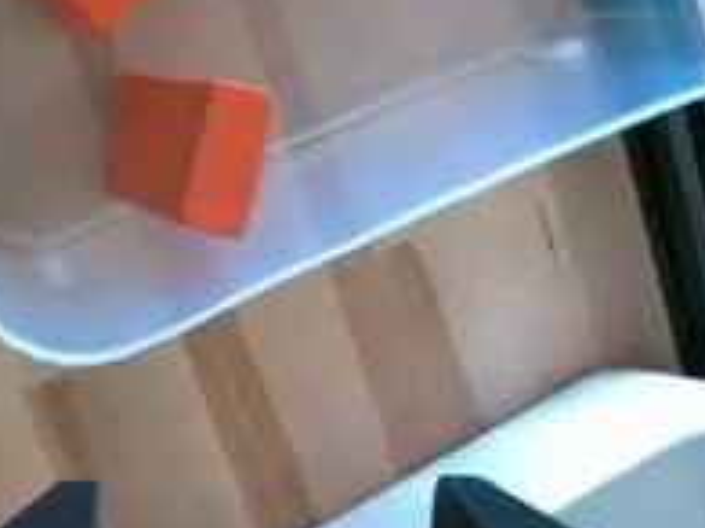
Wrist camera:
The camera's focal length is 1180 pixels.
**Question:** How far from the camera would you say pixel (370, 522) is (mm)? Reply in plain English.
**Answer:** Pixel (370, 522) lies at roughly 320mm from the camera.

**Question:** Need the farther of pixel (70, 305) and pixel (667, 52) from the camera. Reply in plain English.
**Answer:** Of pixel (70, 305) and pixel (667, 52), the one sitting further away is pixel (667, 52).

**Question:** Which has the larger distance to the camera, pixel (265, 56) or pixel (703, 186)? Reply in plain English.
**Answer:** Between pixel (265, 56) and pixel (703, 186), the object deeper in the scene is pixel (703, 186).

**Question:** Report the depth value at pixel (551, 334). Answer in mm. Reply in plain English.
**Answer:** From the lens, pixel (551, 334) is about 356mm away.

**Question:** Looking at this photo, what's the depth of pixel (265, 305) (mm)? Reply in plain English.
**Answer:** From the viewpoint of this photo, pixel (265, 305) is 315mm away.

**Question:** Distance from pixel (265, 305) to pixel (370, 522) (mm)? Reply in plain English.
**Answer:** The Euclidean distance from pixel (370, 522) to pixel (265, 305) measures 66mm.

